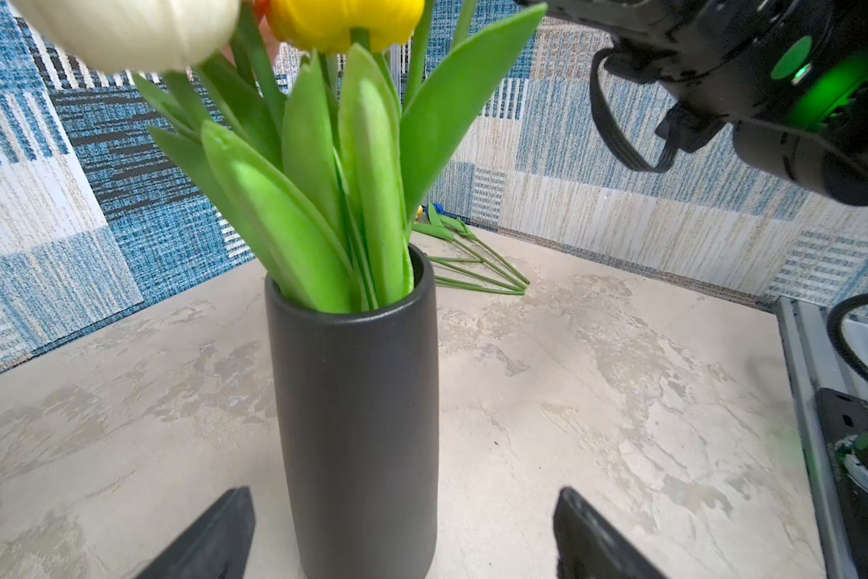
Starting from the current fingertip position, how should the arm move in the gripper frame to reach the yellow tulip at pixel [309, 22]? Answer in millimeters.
Left: 19 mm; up: 105 mm; forward: 35 mm

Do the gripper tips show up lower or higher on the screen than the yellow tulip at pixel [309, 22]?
Lower

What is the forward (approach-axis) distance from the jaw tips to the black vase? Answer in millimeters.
40 mm

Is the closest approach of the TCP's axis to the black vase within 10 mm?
No

